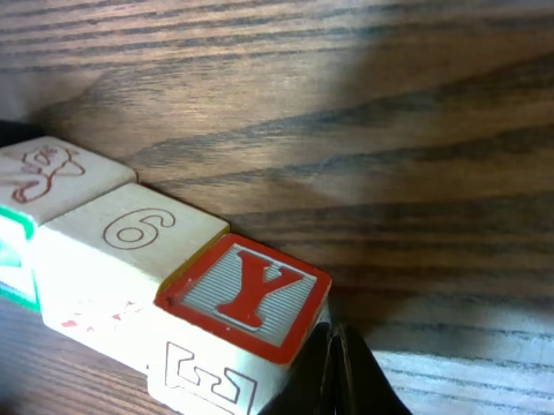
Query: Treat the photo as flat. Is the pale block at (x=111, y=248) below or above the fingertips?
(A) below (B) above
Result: B
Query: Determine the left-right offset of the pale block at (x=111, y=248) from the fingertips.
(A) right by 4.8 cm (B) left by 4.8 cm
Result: B
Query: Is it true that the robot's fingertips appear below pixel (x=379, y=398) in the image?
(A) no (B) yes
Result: A
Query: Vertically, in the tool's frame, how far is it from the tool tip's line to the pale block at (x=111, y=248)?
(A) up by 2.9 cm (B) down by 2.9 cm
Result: A
